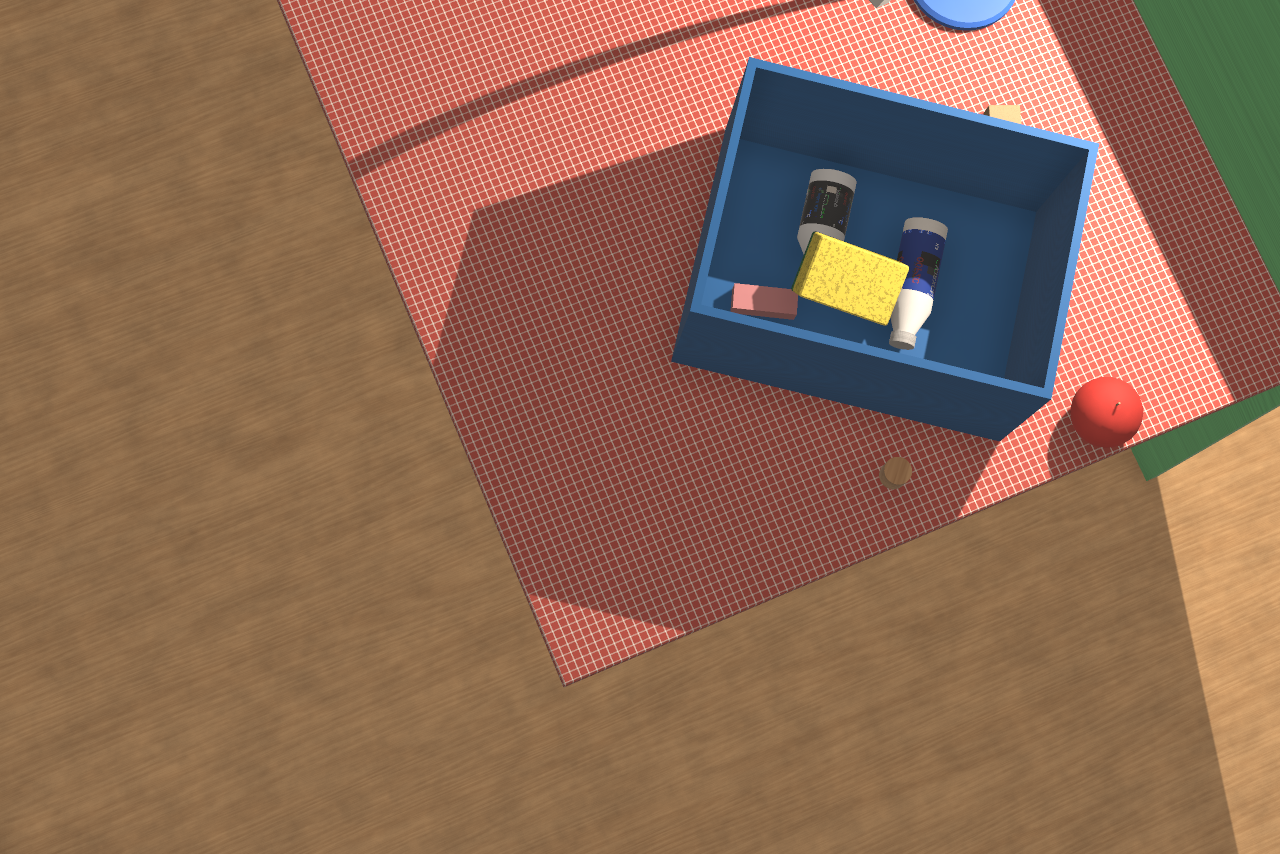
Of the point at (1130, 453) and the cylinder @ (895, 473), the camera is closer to the cylinder @ (895, 473).
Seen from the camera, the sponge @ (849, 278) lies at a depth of 2.31 metres.
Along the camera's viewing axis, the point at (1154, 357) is 2.40 metres out.
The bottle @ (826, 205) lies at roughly 2.35 metres from the camera.
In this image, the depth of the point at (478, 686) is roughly 3.02 metres.
